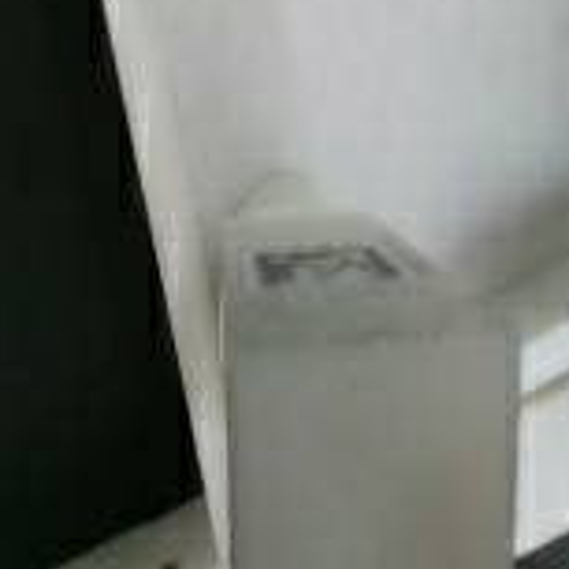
Between the spot at x=210, y=414 and the spot at x=120, y=61, how far is it, in centimetres? Round it.
5
How long would a straight line from the spot at x=314, y=128 to the spot at x=355, y=492 be, in centimetres? Round it.
10
Which is at a greater distance from the camera, the spot at x=314, y=128 or the spot at x=355, y=492?
spot at x=314, y=128
checking depth order, the spot at x=120, y=61 or the spot at x=407, y=158 nearer the camera?
spot at x=120, y=61
